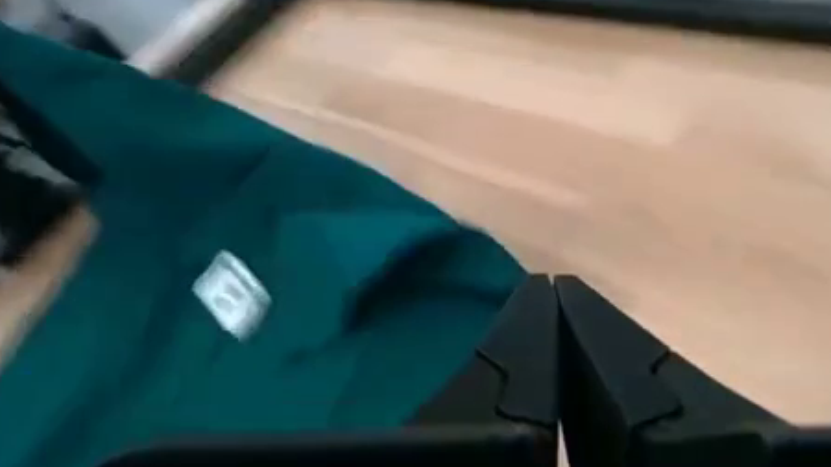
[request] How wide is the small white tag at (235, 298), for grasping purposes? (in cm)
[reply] 3.6cm
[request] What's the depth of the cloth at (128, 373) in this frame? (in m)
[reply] 0.389m
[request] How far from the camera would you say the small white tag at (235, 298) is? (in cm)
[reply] 39.3cm
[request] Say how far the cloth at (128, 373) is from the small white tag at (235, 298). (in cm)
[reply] 8.5cm
